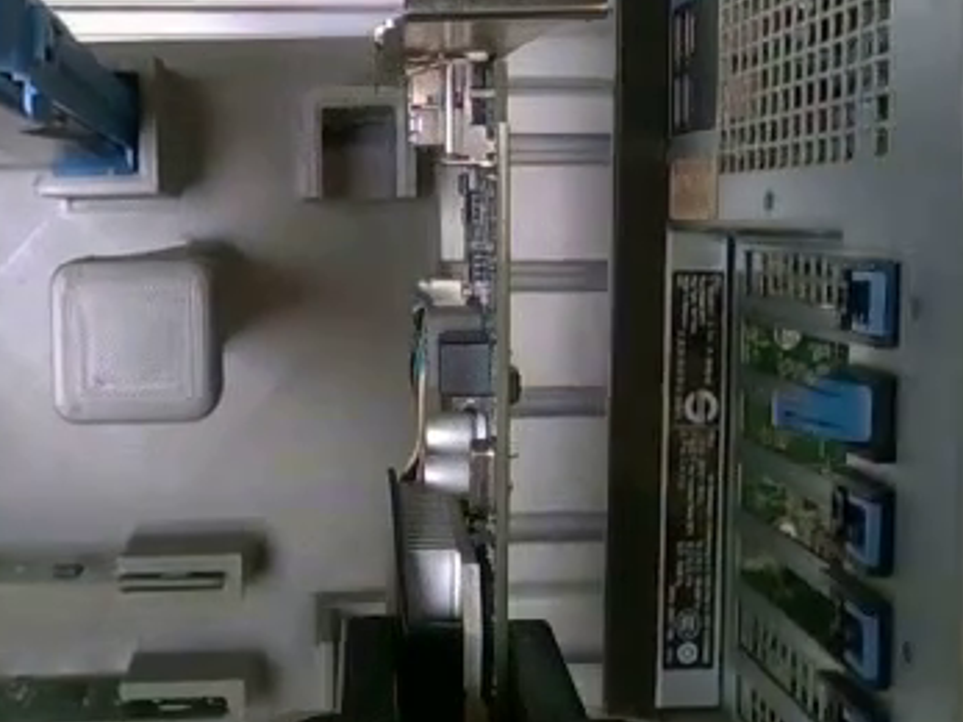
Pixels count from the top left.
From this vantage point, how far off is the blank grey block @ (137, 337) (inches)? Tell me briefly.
7.6 in from the camera.

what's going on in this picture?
a circuit board is seen edge-on above a black gripper, with a grey surface with raised fixtures on the left and a metal computer case on the right.

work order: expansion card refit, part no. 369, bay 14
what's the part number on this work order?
the part number is 369.

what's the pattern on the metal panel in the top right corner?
a grid of small square holes

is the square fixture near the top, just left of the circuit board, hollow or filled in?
hollow

